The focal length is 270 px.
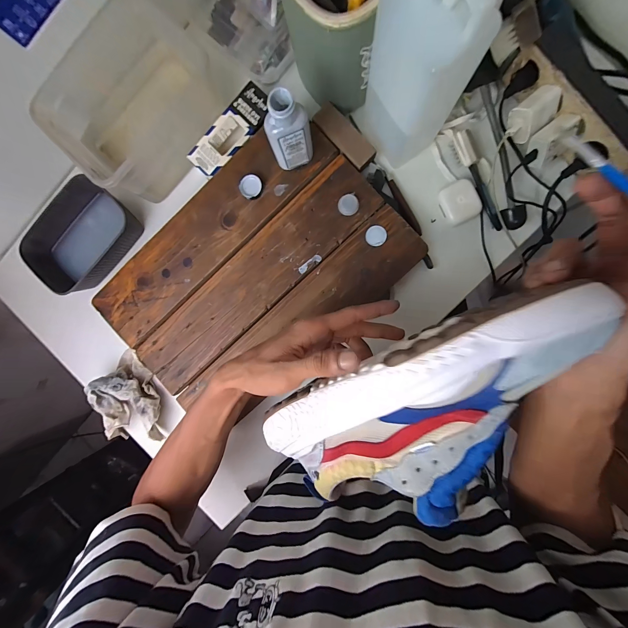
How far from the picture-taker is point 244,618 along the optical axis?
198 millimetres

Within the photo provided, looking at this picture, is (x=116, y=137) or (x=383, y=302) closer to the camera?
(x=383, y=302)

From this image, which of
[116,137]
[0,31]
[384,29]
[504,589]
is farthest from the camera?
[116,137]

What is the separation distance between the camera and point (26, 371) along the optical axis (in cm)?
79.5

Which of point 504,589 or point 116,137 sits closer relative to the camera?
point 504,589

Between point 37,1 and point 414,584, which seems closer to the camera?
point 414,584

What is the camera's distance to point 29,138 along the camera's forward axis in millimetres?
376

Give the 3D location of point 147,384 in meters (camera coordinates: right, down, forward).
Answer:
(-0.271, 0.114, 0.445)

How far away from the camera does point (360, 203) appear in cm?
37.0

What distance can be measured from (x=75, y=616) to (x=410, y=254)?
467 mm

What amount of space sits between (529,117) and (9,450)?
1525 millimetres

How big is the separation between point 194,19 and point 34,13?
0.629ft

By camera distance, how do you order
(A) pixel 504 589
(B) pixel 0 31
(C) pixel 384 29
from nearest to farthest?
(A) pixel 504 589
(C) pixel 384 29
(B) pixel 0 31

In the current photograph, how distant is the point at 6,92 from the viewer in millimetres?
331

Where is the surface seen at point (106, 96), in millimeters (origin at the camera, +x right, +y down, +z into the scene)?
(-301, -316, 397)

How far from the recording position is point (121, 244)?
0.426 m

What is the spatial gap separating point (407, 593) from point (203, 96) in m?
0.607

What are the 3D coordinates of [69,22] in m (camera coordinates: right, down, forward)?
(-0.296, -0.353, 0.331)

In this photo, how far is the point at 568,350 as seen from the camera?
0.528 ft

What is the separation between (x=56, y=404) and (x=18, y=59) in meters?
1.053

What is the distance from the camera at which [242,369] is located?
24.9cm

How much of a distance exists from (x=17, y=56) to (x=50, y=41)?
4.2 cm

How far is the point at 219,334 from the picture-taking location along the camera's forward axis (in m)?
0.398
